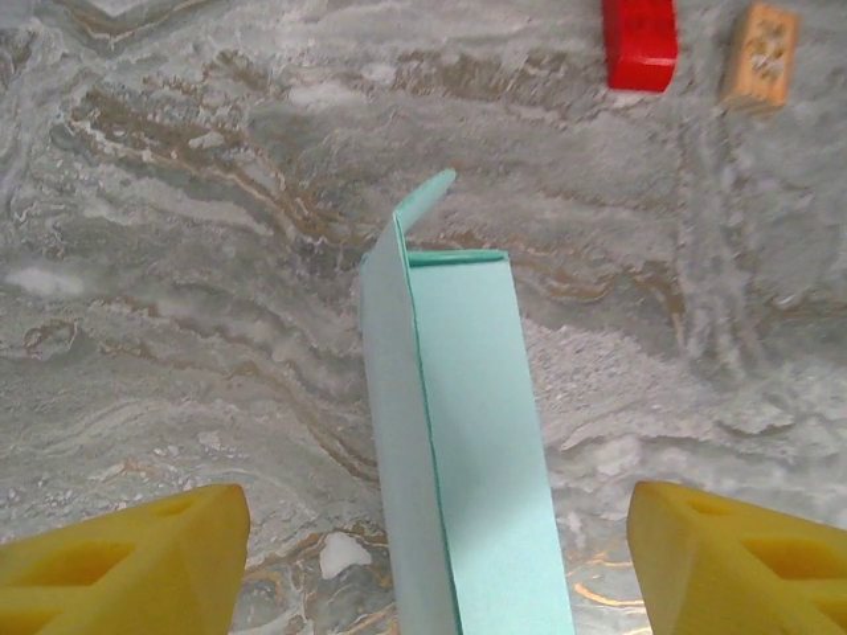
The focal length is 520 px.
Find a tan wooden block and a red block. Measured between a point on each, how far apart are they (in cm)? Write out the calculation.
Tan wooden block: pixel (757, 80), depth ~ 27.6 cm
Red block: pixel (639, 27), depth ~ 26.9 cm
Gap in the image plane ~ 7.1 cm
Depth gap = 27.6 - 26.9 = 0.7 cm
Distance = sqrt(gap in the image plane**2 + depth gap**2) = sqrt(7.1**2 + 0.7**2) = 7.1 cm
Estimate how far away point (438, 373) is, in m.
0.137
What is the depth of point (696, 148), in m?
0.281
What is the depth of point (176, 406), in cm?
22.8
